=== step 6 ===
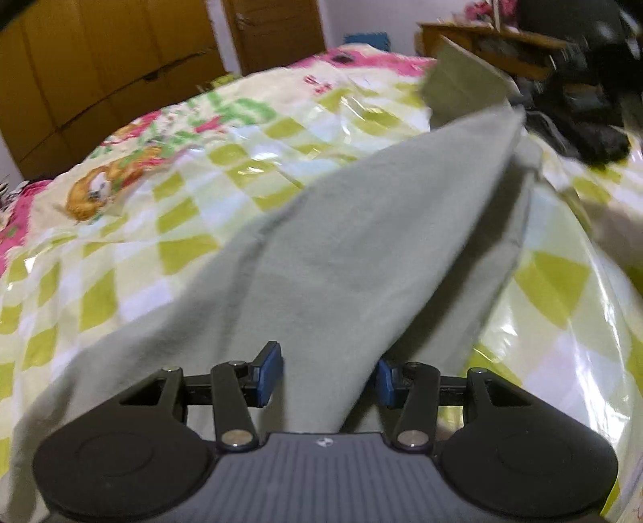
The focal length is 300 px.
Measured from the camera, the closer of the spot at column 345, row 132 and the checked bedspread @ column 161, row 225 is the checked bedspread @ column 161, row 225.
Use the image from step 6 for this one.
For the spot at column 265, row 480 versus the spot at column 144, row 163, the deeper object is the spot at column 144, row 163.
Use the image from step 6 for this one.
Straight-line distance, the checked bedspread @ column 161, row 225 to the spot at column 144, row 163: 26 cm.
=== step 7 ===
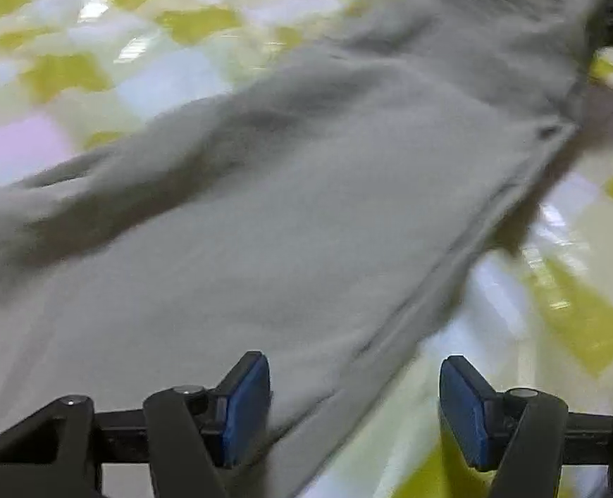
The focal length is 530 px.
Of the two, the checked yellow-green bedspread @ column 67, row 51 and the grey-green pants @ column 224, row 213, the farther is the checked yellow-green bedspread.
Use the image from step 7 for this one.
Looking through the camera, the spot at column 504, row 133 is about 24 cm away.
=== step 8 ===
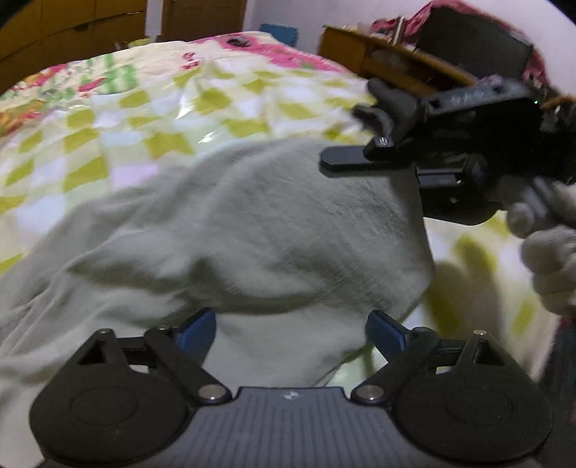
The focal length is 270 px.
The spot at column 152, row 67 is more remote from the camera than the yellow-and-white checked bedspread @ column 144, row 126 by 16 cm.
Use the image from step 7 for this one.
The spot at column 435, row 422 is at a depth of 17 cm.
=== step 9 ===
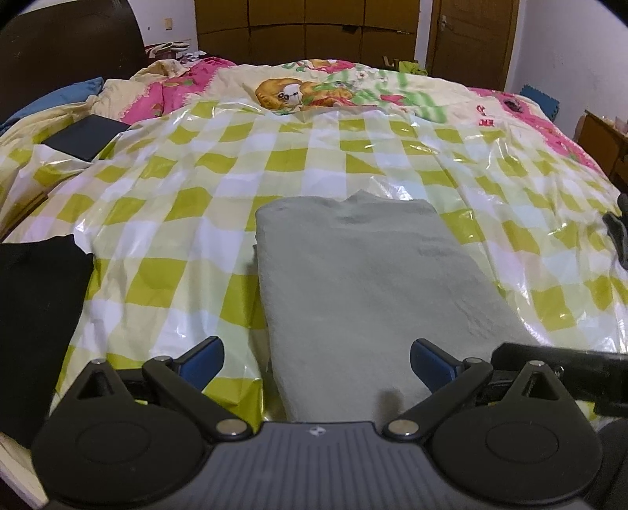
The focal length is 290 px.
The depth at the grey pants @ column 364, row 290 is 21 cm.
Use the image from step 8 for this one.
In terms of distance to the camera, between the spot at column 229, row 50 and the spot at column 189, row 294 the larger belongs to the spot at column 229, row 50.
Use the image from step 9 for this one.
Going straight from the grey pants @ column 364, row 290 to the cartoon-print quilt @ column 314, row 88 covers 66 cm.
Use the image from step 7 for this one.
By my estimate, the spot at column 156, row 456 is 8 cm from the camera.
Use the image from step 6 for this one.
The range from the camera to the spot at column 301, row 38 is 204 cm.
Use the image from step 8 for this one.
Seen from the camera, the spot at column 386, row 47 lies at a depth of 98 cm.
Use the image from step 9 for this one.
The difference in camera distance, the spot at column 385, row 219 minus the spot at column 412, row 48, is -133 cm.
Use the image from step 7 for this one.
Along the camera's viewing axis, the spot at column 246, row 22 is 34 cm out.
